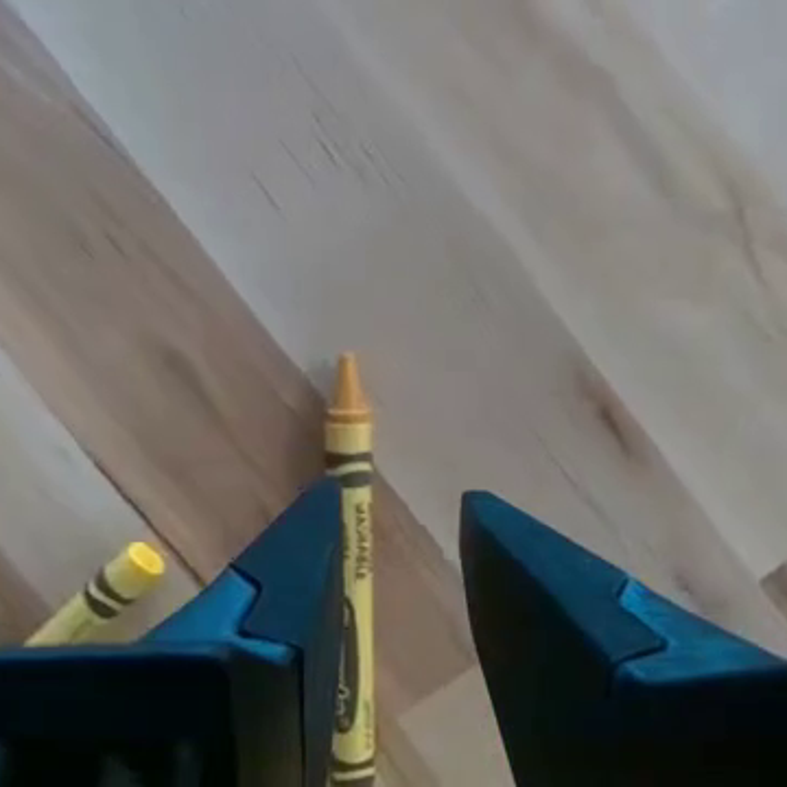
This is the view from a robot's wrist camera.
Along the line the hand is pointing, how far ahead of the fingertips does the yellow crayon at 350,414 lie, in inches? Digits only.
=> 1.0
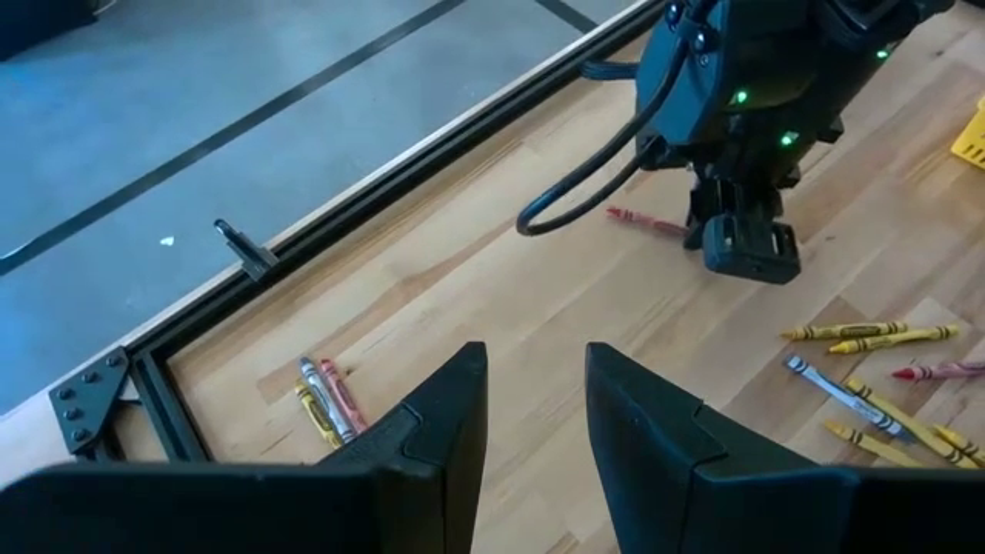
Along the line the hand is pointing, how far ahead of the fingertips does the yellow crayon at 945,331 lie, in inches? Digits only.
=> 9.3
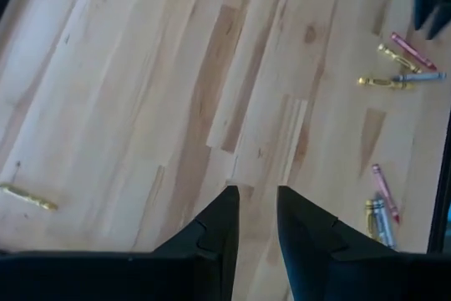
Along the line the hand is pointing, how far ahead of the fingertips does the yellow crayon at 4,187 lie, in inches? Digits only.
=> 9.4
